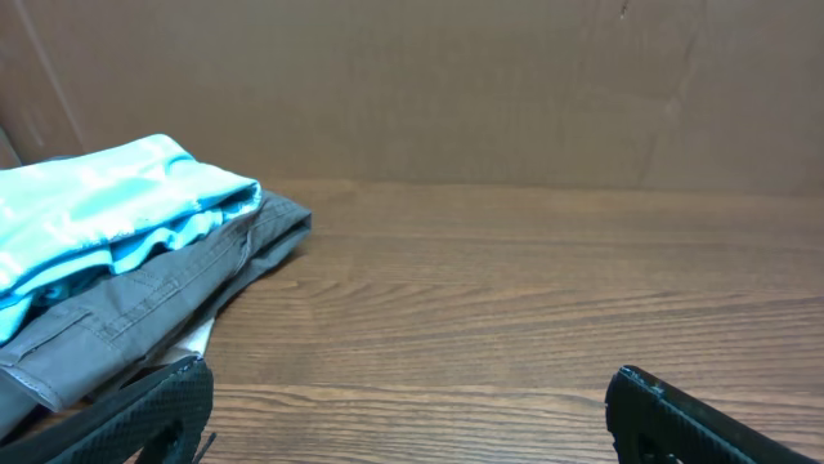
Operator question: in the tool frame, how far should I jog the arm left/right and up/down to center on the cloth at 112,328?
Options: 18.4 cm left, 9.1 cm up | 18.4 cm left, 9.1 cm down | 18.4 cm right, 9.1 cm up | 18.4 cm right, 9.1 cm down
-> 18.4 cm left, 9.1 cm down
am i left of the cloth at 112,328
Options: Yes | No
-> No
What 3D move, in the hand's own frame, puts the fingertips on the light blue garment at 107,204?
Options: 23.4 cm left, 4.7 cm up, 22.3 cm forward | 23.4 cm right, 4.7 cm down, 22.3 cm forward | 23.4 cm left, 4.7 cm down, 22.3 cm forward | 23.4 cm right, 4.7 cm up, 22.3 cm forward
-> 23.4 cm left, 4.7 cm down, 22.3 cm forward
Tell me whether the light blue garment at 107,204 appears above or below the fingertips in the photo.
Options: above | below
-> above
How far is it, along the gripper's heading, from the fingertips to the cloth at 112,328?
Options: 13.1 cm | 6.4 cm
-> 13.1 cm
